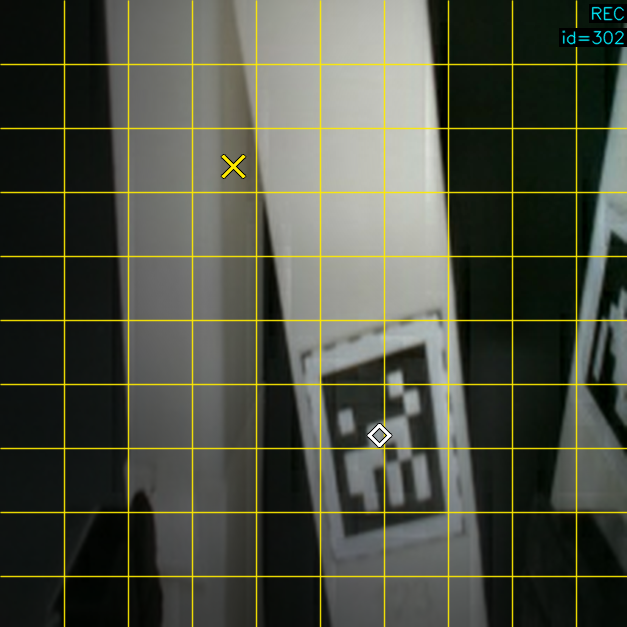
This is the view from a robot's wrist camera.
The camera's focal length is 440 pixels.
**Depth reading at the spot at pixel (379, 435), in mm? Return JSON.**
{"estimate_mm": 83}

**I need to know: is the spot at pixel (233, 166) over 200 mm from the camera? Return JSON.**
{"estimate": false}

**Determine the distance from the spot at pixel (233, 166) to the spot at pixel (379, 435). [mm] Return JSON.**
{"estimate_mm": 40}

